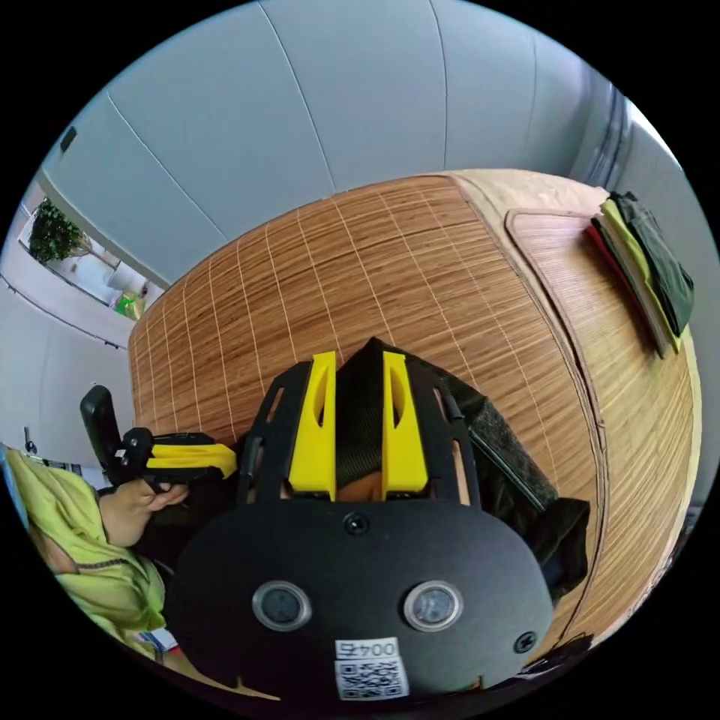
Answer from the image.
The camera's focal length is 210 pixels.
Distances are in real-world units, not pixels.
(1) Quick check: how far is the point at (442,540) from the point at (313,546)? Spell it out.
Solution: Three centimetres
(2) What's the camera's distance to the point at (280,528)? Spell it out.
Solution: Four centimetres
(3) Please report the distance between the lens and the point at (442,531). Spell it out.
Solution: Four centimetres
(4) What is the distance between the camera and the point at (355,540)? Spell it out.
Solution: Four centimetres
